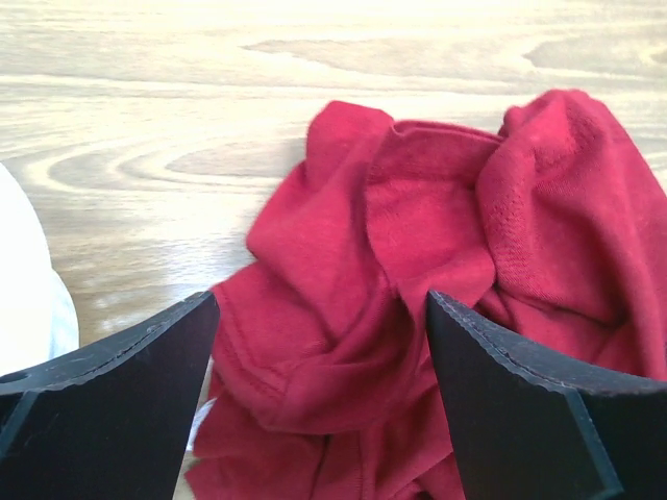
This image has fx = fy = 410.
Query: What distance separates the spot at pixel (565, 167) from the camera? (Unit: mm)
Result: 173
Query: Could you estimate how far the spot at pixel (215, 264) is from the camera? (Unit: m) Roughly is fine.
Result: 0.21
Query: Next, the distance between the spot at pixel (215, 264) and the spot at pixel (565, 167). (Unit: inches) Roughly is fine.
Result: 7
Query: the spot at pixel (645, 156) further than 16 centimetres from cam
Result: yes
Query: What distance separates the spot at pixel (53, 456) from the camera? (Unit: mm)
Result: 67
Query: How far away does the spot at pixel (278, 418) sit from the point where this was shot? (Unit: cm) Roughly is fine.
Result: 17
